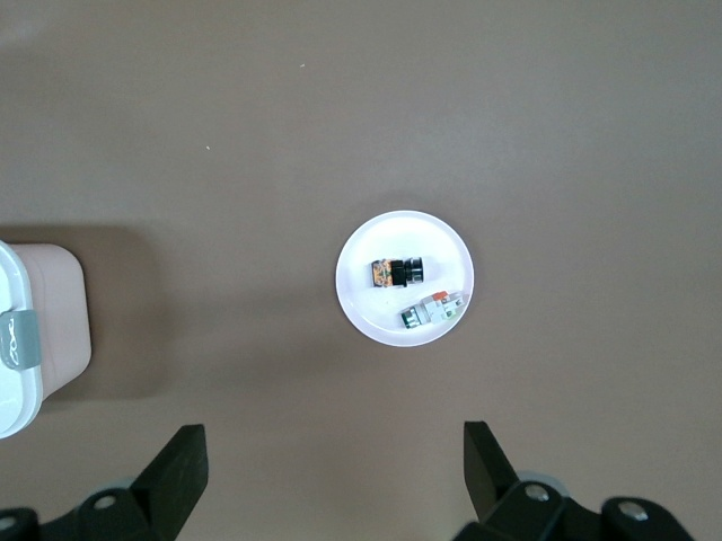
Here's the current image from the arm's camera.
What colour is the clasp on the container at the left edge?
Grey.
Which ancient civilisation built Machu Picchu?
The Inca built Machu Picchu in the 15th century, in what is now Peru.
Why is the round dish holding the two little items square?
It isn't square; it's round.
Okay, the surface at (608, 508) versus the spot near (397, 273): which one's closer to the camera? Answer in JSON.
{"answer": "surface at (608, 508)"}
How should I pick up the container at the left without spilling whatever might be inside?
Check that the clasp is shut, then lift it by its sides and keep it level.
